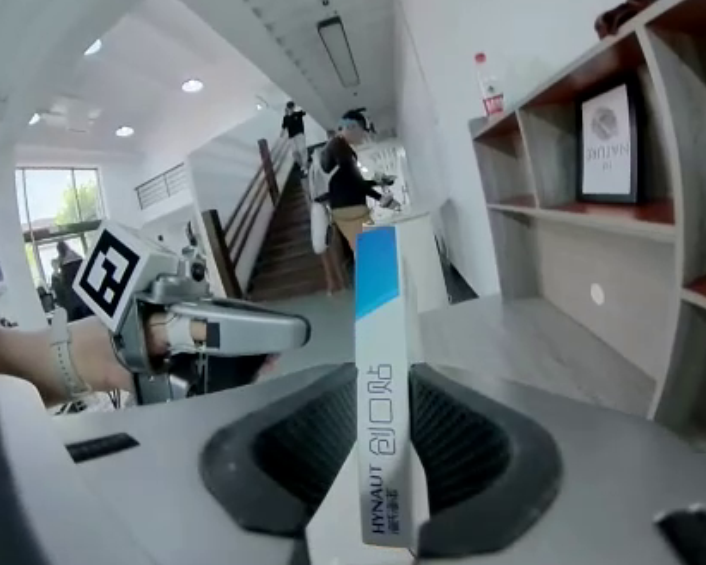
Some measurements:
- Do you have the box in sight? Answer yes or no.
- Yes
